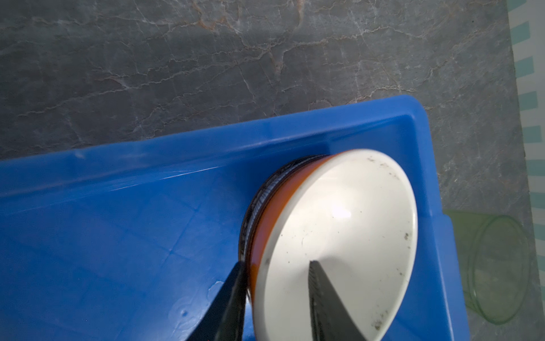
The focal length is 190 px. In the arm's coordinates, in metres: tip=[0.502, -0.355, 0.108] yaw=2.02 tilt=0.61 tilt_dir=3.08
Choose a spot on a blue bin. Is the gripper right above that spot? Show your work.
Blue bin: at (122, 218)
Going straight down, the gripper lands at: (244, 229)
Gap right in the picture: about -0.093 m
Gap up in the picture: about 0.016 m
Picture right, in the arm's axes = (cos(yaw), sin(yaw)) = (cos(2.02), sin(2.02)) = (-0.434, 0.901)
Picture up, in the arm's axes = (-sin(yaw), cos(yaw)) = (-0.901, -0.434)
Move = gap right * picture right + gap up * picture up = -0.093 * (-0.434, 0.901) + 0.016 * (-0.901, -0.434) = (0.026, -0.091) m
Goal = tip + move = (0.502, -0.355) + (0.026, -0.091) = (0.528, -0.446) m
Distance to move = sqrt(0.026^2 + (-0.091)^2) = 0.095 m
Lined up (within 0.02 m)? 0.095 >= 0.02, so no
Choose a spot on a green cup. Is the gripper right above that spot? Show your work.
Green cup: at (492, 251)
Going straight down, the gripper lands at: (244, 229)
Gap right in the picture: about 0.186 m
Gap up in the picture: about -0.013 m
Picture right, in the arm's axes = (cos(yaw), sin(yaw)) = (cos(2.02), sin(2.02)) = (-0.434, 0.901)
Picture up, in the arm's axes = (-sin(yaw), cos(yaw)) = (-0.901, -0.434)
Move = gap right * picture right + gap up * picture up = 0.186 * (-0.434, 0.901) + (-0.013) * (-0.901, -0.434) = (-0.069, 0.173) m
Goal = tip + move = (0.502, -0.355) + (-0.069, 0.173) = (0.433, -0.182) m
Distance to move = sqrt((-0.069)^2 + 0.173^2) = 0.186 m
Lined up (within 0.02 m)? 0.186 >= 0.02, so no
